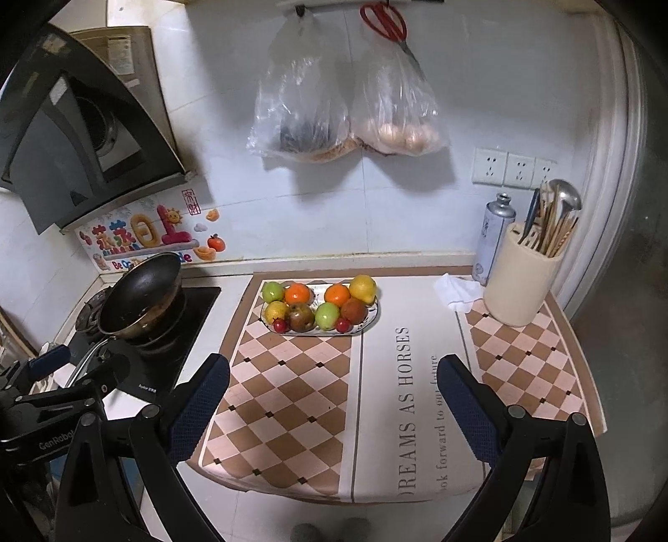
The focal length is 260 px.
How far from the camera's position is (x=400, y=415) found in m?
0.41

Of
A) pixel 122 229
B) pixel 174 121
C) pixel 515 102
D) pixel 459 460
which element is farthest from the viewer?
pixel 122 229

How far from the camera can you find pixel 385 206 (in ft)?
1.96

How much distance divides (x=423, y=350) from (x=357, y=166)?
42.5 centimetres

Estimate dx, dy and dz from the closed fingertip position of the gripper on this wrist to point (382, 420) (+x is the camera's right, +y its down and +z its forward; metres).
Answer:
(0.088, 0.205, 0.277)

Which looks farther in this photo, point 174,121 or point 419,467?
point 174,121

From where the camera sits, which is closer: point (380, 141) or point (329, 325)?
point (380, 141)

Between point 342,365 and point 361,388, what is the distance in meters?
0.07

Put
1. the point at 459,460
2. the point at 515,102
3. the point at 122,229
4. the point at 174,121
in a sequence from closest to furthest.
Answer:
the point at 459,460, the point at 515,102, the point at 174,121, the point at 122,229

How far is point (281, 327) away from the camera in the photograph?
21.35 inches

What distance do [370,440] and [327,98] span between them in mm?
598

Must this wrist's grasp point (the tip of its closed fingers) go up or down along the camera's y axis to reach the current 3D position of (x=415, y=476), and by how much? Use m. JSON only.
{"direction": "down", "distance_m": 0.278}

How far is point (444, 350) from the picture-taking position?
49.1 centimetres

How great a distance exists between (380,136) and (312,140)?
0.12 meters

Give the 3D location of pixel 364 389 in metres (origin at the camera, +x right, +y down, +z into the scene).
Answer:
(0.061, 0.200, 0.458)

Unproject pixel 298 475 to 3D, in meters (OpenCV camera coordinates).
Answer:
(-0.056, 0.321, 0.343)

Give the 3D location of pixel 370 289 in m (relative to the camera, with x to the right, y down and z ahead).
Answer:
(0.083, 0.012, 0.561)

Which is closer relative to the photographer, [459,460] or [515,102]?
[459,460]

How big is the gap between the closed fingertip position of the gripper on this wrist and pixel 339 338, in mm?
434

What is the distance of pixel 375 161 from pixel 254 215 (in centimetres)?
33.9

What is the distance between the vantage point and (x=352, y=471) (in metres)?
0.34

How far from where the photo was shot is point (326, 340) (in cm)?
55.5

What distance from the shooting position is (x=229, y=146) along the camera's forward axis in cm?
51.1

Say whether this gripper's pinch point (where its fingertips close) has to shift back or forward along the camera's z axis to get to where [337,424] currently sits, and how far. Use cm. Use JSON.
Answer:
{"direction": "forward", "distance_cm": 28.1}

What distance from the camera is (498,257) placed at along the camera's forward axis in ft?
1.62

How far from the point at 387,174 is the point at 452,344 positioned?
401 millimetres

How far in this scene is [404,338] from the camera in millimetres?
533
